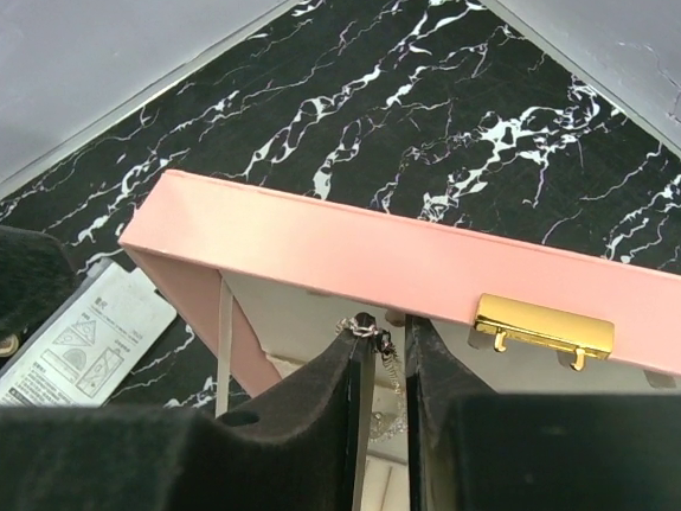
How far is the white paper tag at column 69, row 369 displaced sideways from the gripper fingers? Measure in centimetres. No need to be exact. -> left: 24
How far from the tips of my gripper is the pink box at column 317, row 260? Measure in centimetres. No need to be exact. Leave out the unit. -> 3
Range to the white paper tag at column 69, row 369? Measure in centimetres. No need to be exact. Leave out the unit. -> 37
